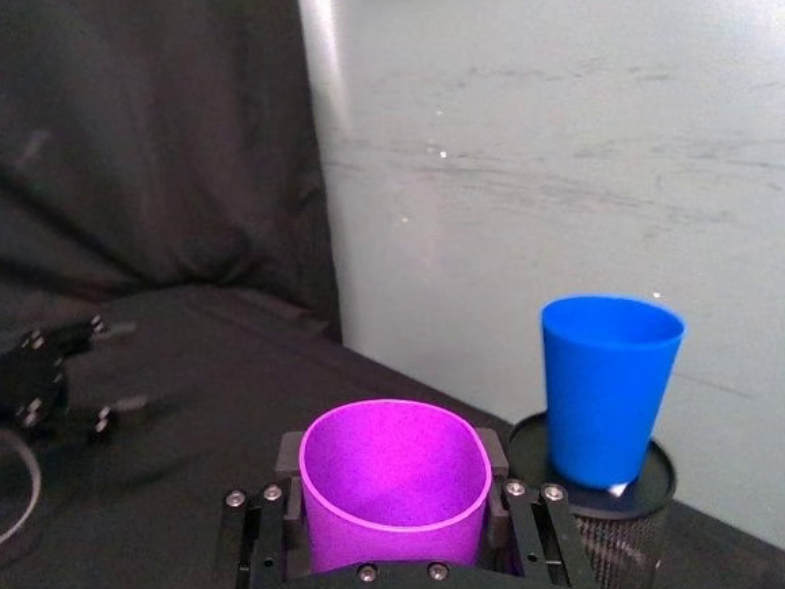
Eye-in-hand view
**Please tell me how long the blue cup at pixel <612, 346> is.**
0.095m

